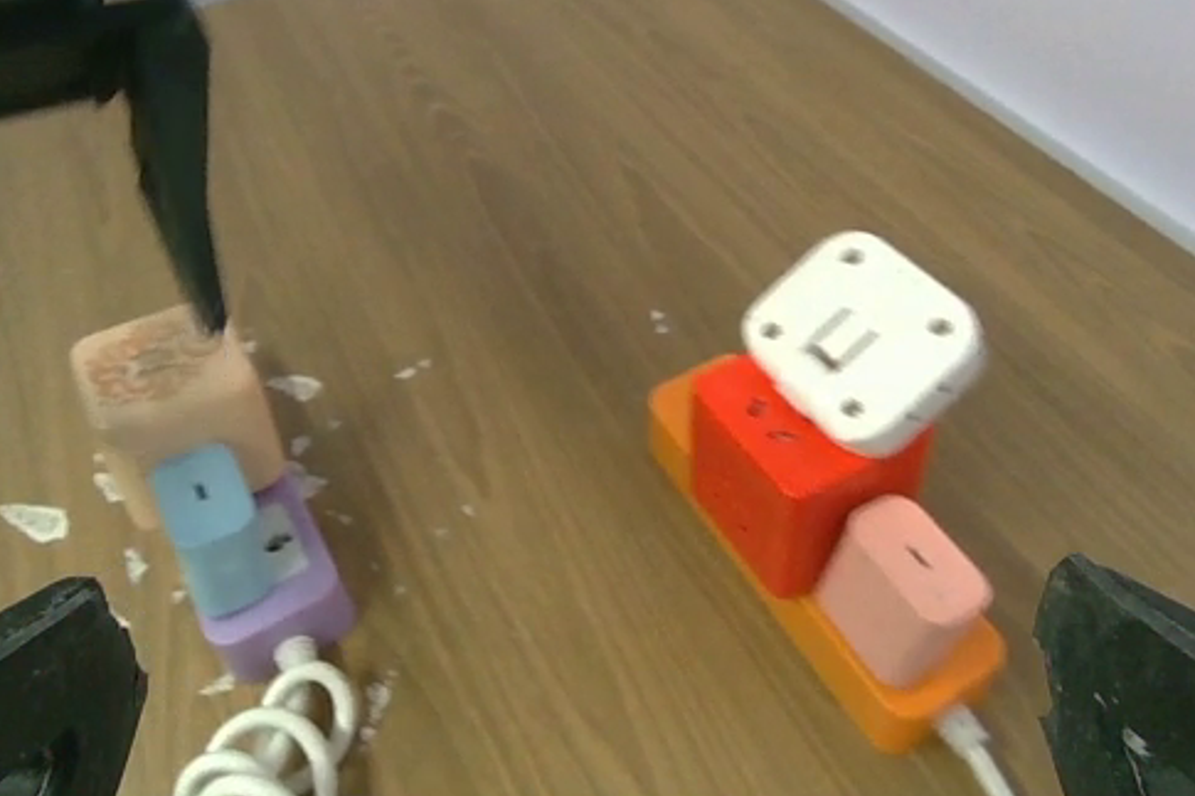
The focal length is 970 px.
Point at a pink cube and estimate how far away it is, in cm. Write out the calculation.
Location: (905, 587)
Edges: (842, 531), (950, 649)
Apparent span = sqrt((950 - 842)^2 + (649 - 531)^2) = 160 px
Actual span: about 4.6 cm
Depth = focal length * actual span / apparent span = 970 * 4.6 / 160 = 27.9 cm
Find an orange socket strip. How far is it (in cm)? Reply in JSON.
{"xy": [870, 686], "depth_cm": 30.9}
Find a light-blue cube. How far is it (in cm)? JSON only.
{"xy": [205, 521], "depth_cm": 31.5}
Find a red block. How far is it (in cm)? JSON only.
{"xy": [789, 457], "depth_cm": 29.9}
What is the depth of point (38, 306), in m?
0.50
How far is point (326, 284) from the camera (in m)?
0.50
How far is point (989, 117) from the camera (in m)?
0.58
